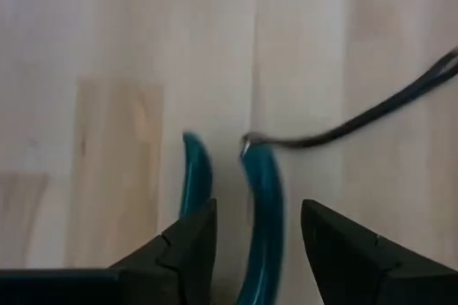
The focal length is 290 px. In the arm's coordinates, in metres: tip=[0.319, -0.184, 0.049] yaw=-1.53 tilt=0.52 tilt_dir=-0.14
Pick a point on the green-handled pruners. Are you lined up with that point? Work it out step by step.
Green-handled pruners: at (269, 212)
Going straight down, the gripper lands at: (254, 210)
Gap right in the image ≈ 0.006 m
Gap up in the image ≈ 0.000 m
Image right, in the arm's axes = (cos(yaw), sin(yaw)) = (cos(-1.53), sin(-1.53)) = (0.041, -0.999)
Image up, in the arm's axes = (-sin(yaw), cos(yaw)) = (0.999, 0.041)
Move = gap right × image right + gap up × image up = 0.006 × (0.041, -0.999) + 0.000 × (0.999, 0.041) = (0.000, -0.006) m
New position = tip + move = (0.319, -0.184) + (0.000, -0.006) = (0.319, -0.190) m
Length of the move = √(0.000² + (-0.006)²) = 0.006 m
Lined up (within 0.02 m)? 0.006 < 0.02, so yes
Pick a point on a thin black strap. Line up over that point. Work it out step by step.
Thin black strap: at (364, 119)
Going straight down, the gripper lands at: (254, 210)
Gap right in the image ≈ 0.057 m
Gap up in the image ≈ 0.045 m
Image right, in the arm's axes = (cos(yaw), sin(yaw)) = (cos(-1.53), sin(-1.53)) = (0.041, -0.999)
Image up, in the arm's axes = (-sin(yaw), cos(yaw)) = (0.999, 0.041)
Move = gap right × image right + gap up × image up = 0.057 × (0.041, -0.999) + 0.045 × (0.999, 0.041) = (0.047, -0.055) m
New position = tip + move = (0.319, -0.184) + (0.047, -0.055) = (0.366, -0.239) m
Length of the move = √(0.047² + (-0.055)²) = 0.072 m
Lined up to begin with (within 0.02 m)? 0.072 ≥ 0.02, so no
